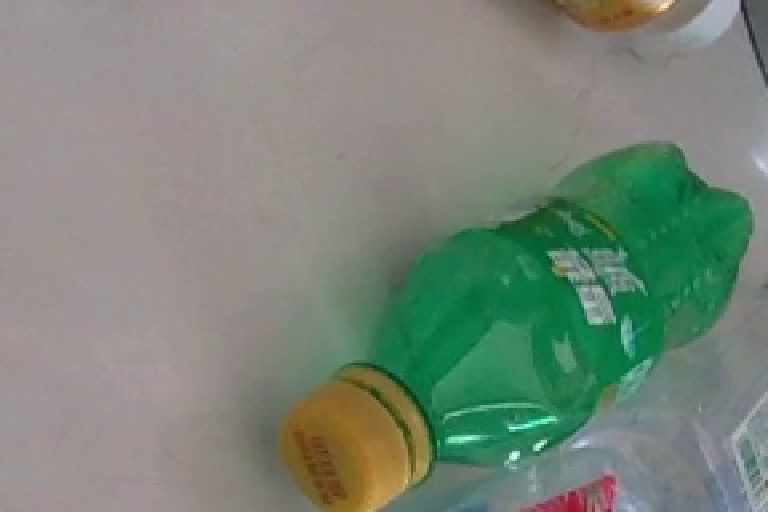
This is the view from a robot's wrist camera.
In a largest-first ranking, would it be wrong to place the yellow cap at (356, 441) behind the green bottle at (516, 324)? Answer: no
Would the yellow cap at (356, 441) fit inside a box that only just holds the green bottle at (516, 324)? Answer: yes
If you cut out the yellow cap at (356, 441) and the green bottle at (516, 324) and pasted them in a row reversing their left-to-right order, which would be leftmost, the yellow cap at (356, 441) or the green bottle at (516, 324)? Answer: the green bottle
